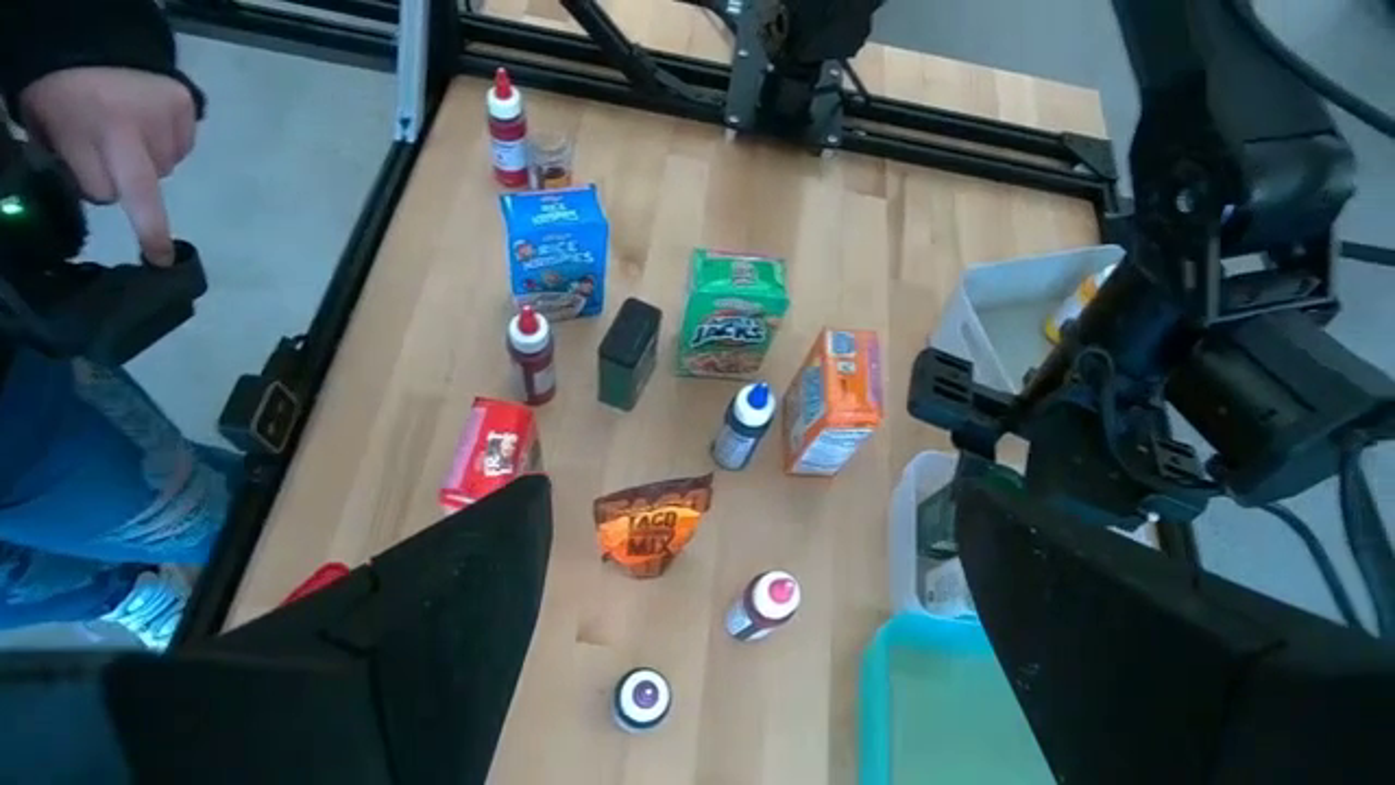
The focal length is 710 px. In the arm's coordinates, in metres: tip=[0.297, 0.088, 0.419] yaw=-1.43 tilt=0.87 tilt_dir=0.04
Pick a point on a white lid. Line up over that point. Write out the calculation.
White lid: at (641, 690)
Where the gripper would land: (643, 703)
Error right in the image: about -0.001 m
Error up in the image: about 0.007 m
Image right, in the arm's axes = (cos(yaw), sin(yaw)) = (cos(-1.43), sin(-1.43)) = (0.140, -0.990)
Image up, in the arm's axes = (-sin(yaw), cos(yaw)) = (0.990, 0.140)
Move = error right * image right + error up * image up = -0.001 * (0.140, -0.990) + 0.007 * (0.990, 0.140) = (0.007, 0.002) m
Goal = tip + move = (0.297, 0.088) + (0.007, 0.002) = (0.304, 0.090) m
Distance to move = sqrt(0.007^2 + 0.002^2) = 0.007 m
Lined up to begin with (within 0.02 m)? 0.007 < 0.02, so yes
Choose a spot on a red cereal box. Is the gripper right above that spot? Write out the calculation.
Red cereal box: at (502, 448)
Where the gripper would land: (643, 703)
Error right in the image: about -0.093 m
Error up in the image: about 0.139 m
Image right, in the arm's axes = (cos(yaw), sin(yaw)) = (cos(-1.43), sin(-1.43)) = (0.140, -0.990)
Image up, in the arm's axes = (-sin(yaw), cos(yaw)) = (0.990, 0.140)
Move = error right * image right + error up * image up = -0.093 * (0.140, -0.990) + 0.139 * (0.990, 0.140) = (0.125, 0.112) m
Goal = tip + move = (0.297, 0.088) + (0.125, 0.112) = (0.422, 0.200) m
Distance to move = sqrt(0.125^2 + 0.112^2) = 0.168 m
Lined up (within 0.02 m)? 0.168 >= 0.02, so no
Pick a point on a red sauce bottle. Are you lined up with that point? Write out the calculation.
Red sauce bottle: at (530, 330)
Where the gripper would land: (643, 703)
Error right in the image: about -0.089 m
Error up in the image: about 0.241 m
Image right, in the arm's axes = (cos(yaw), sin(yaw)) = (cos(-1.43), sin(-1.43)) = (0.140, -0.990)
Image up, in the arm's axes = (-sin(yaw), cos(yaw)) = (0.990, 0.140)
Move = error right * image right + error up * image up = -0.089 * (0.140, -0.990) + 0.241 * (0.990, 0.140) = (0.226, 0.122) m
Goal = tip + move = (0.297, 0.088) + (0.226, 0.122) = (0.523, 0.210) m
Distance to move = sqrt(0.226^2 + 0.122^2) = 0.257 m
Lined up (within 0.02 m)? 0.257 >= 0.02, so no
